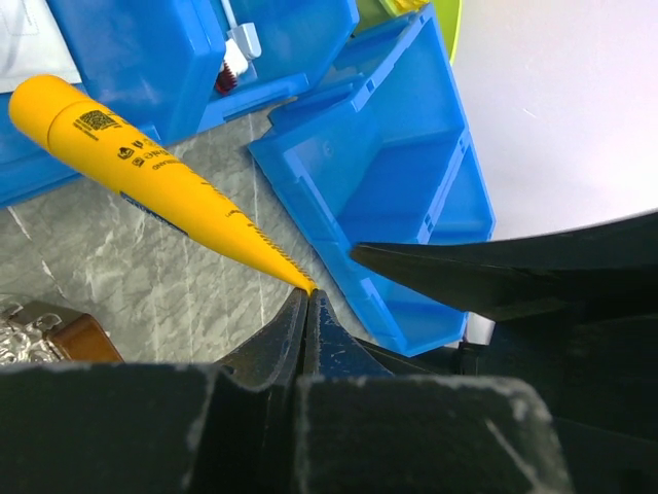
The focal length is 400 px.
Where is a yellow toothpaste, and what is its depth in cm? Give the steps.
Location: (72, 126)
Endpoints: (150, 213), (181, 162)
Size in pixels = sqrt((181 - 150)^2 + (213 - 162)^2) = 60 px
Actual size: about 2.3 cm
Distance from the camera = focal length * actual size / size in pixels = 400 * 2.3 / 60 = 15.3 cm
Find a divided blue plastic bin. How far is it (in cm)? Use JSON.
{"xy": [368, 160], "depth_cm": 51.1}
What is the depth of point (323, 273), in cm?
44.6
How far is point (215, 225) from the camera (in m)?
0.14
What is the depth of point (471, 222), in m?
0.57
